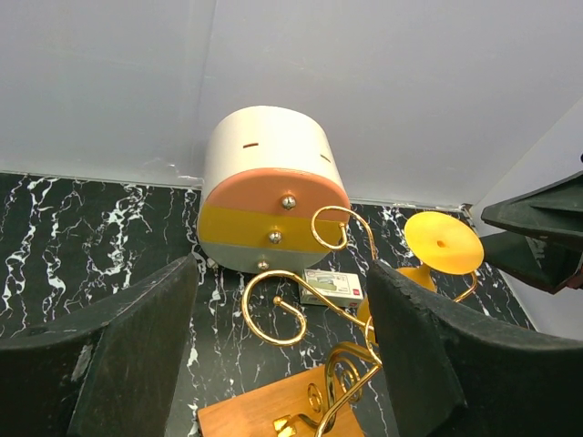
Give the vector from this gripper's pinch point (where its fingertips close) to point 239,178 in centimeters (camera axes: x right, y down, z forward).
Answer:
(-5.8, -7.4, 32.0)

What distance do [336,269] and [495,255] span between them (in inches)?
15.70

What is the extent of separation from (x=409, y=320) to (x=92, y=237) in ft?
2.071

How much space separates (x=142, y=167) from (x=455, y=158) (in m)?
0.718

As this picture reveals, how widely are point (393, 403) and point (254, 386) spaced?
0.457m

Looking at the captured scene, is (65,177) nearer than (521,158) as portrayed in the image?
Yes

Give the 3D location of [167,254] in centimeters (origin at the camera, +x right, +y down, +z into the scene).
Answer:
(-20.8, 5.9, 63.0)

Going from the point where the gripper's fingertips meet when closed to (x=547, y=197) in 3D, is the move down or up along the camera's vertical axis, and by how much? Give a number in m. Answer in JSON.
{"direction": "up", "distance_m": 0.037}

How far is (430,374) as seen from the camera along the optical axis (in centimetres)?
8.4

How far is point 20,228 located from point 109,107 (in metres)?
0.252

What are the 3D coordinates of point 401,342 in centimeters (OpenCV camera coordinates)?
(3.5, 3.6, 10.5)

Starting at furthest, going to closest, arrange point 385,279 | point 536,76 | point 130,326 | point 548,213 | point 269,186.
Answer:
point 536,76 > point 269,186 > point 548,213 > point 385,279 > point 130,326

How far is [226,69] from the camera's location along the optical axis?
61.1cm

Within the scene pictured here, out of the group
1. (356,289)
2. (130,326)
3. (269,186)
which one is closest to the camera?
(130,326)

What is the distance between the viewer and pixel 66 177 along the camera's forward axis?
2.236 ft

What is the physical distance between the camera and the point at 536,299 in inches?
31.64

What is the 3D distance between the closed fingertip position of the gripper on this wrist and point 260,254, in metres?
0.439

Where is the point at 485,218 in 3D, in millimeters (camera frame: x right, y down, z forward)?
(161, -2, 283)

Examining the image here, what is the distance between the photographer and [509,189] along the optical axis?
2.971ft

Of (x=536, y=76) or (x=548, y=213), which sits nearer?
(x=548, y=213)

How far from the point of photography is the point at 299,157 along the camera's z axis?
49.8 centimetres

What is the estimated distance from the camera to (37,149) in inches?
25.76

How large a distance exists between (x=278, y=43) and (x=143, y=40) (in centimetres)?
21.5

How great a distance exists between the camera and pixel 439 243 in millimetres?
343

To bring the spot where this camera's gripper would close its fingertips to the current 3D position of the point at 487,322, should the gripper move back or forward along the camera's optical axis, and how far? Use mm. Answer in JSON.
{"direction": "back", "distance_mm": 67}

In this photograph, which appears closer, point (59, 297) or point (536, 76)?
point (59, 297)

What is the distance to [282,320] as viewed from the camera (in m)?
0.607
